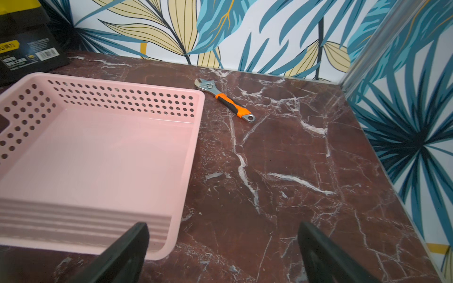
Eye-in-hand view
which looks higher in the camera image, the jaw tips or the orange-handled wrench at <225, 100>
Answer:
the orange-handled wrench at <225, 100>
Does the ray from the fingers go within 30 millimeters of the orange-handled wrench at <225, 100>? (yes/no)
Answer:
yes
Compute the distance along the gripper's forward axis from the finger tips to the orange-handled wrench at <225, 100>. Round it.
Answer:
0.34 meters
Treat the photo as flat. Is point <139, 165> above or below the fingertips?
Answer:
above
